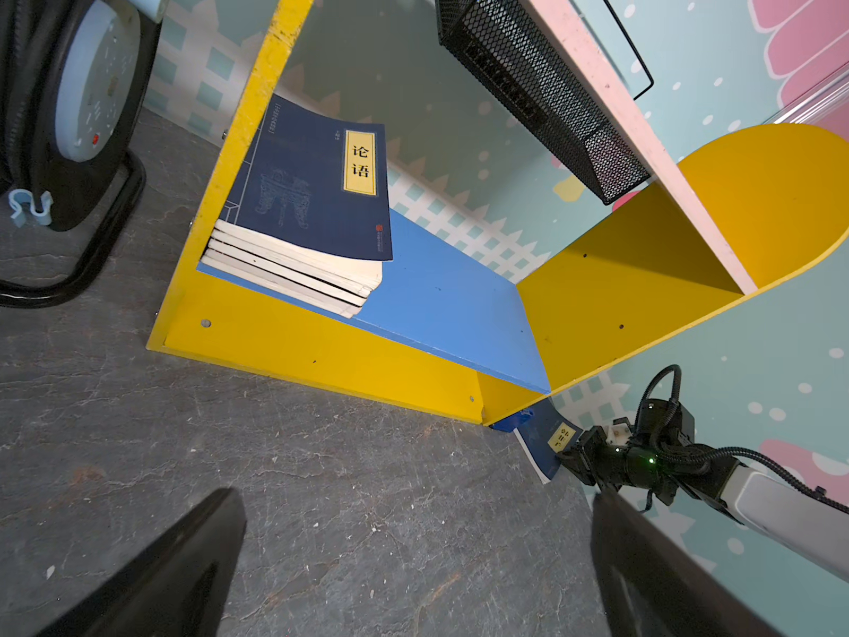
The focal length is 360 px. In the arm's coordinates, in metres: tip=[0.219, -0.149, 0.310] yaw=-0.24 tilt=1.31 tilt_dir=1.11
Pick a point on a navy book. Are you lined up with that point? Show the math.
Navy book: pixel (309, 193)
Where the gripper would land if it went straight down: (154, 614)
Offset right in the picture ≈ -0.035 m, ignoring height (the point only appears right of the landing spot because of the viewpoint)
Offset up in the picture ≈ 0.247 m
Picture right, in the arm's axes = (cos(yaw), sin(yaw)) = (cos(-0.24), sin(-0.24)) = (0.971, -0.238)
Picture up, in the arm's axes = (-sin(yaw), cos(yaw)) = (0.238, 0.971)
Move = offset right × picture right + offset up × picture up = -0.035 × (0.971, -0.238) + 0.247 × (0.238, 0.971) = (0.025, 0.248) m
New position = tip + move = (0.219, -0.149) + (0.025, 0.248) = (0.244, 0.099) m
Distance to move = √(0.025² + 0.248²) = 0.249 m
Lined up (within 0.02 m)? 0.249 ≥ 0.02, so no
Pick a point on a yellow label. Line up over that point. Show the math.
Yellow label: pixel (359, 155)
Where the gripper would land if it went straight down: (154, 614)
Offset right in the picture ≈ -0.005 m, ignoring height (the point only appears right of the landing spot because of the viewpoint)
Offset up in the picture ≈ 0.321 m
Picture right, in the arm's axes = (cos(yaw), sin(yaw)) = (cos(-0.24), sin(-0.24)) = (0.971, -0.238)
Picture up, in the arm's axes = (-sin(yaw), cos(yaw)) = (0.238, 0.971)
Move = offset right × picture right + offset up × picture up = -0.005 × (0.971, -0.238) + 0.321 × (0.238, 0.971) = (0.072, 0.313) m
New position = tip + move = (0.219, -0.149) + (0.072, 0.313) = (0.291, 0.164) m
Distance to move = √(0.072² + 0.313²) = 0.321 m
Lined up already (within 0.02 m)? 0.321 ≥ 0.02, so no
